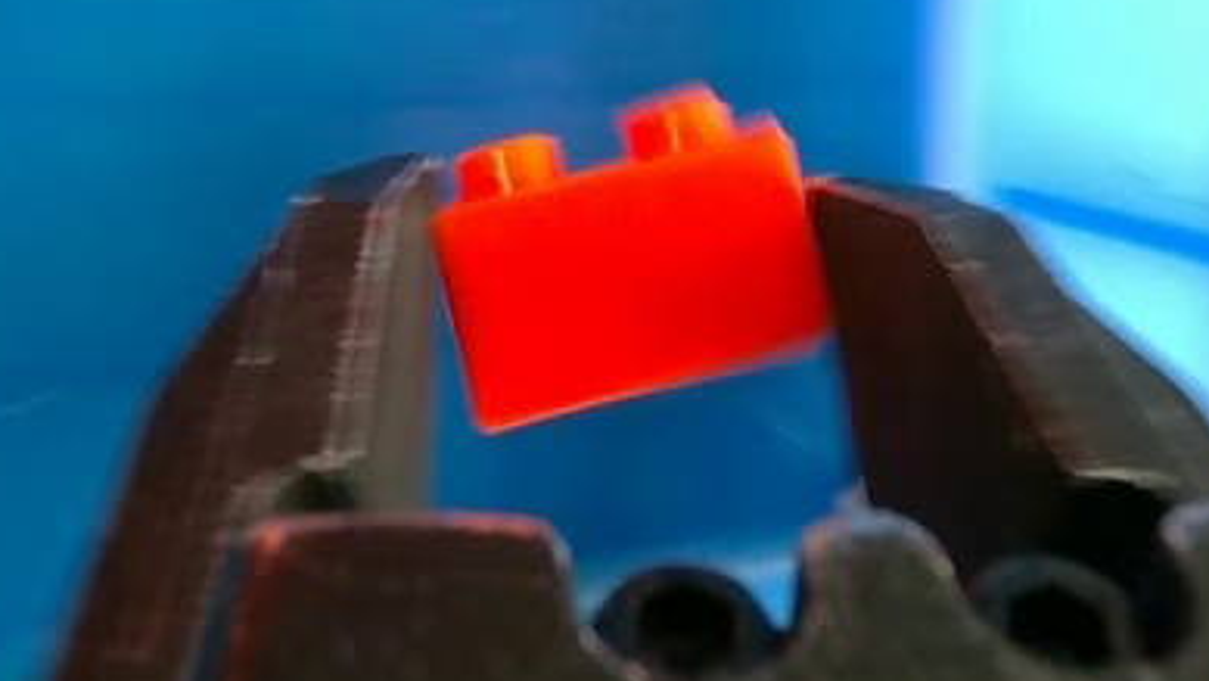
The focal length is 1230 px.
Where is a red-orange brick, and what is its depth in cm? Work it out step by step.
Location: (632, 281)
Edge pixels: (448, 297), (807, 207)
Apparent span = √((807 − 448)² + (297 − 207)²) = 370 px
Physical span ≈ 3.3 cm
Depth = focal length × physical span ÷ apparent span = 1230 × 3.3 ÷ 370 = 11.0 cm
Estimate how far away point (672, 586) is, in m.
0.063
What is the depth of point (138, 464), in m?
0.068
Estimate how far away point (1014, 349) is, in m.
0.074
